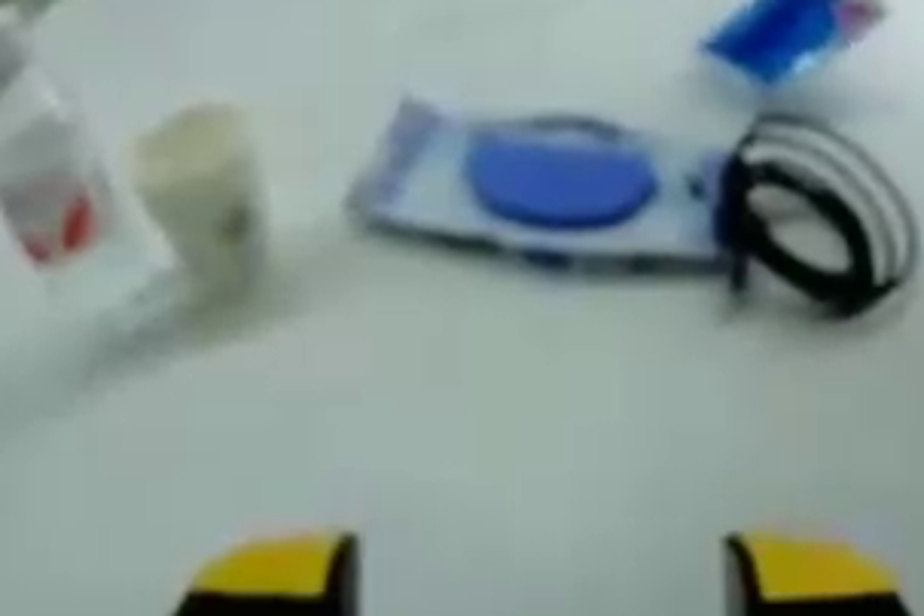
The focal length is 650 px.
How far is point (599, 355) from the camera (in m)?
0.288
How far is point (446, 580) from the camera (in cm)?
21.4
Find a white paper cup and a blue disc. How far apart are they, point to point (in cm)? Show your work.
White paper cup: pixel (193, 166), depth ≈ 26.8 cm
Blue disc: pixel (559, 181), depth ≈ 36.0 cm
Difference across the image ≈ 17.1 cm
Depth difference = 36.0 − 26.8 = 9.2 cm
Straight-line distance = √(difference across the image² + depth difference²) = √(17.1² + 9.2²) = 19.4 cm
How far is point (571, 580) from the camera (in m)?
0.213
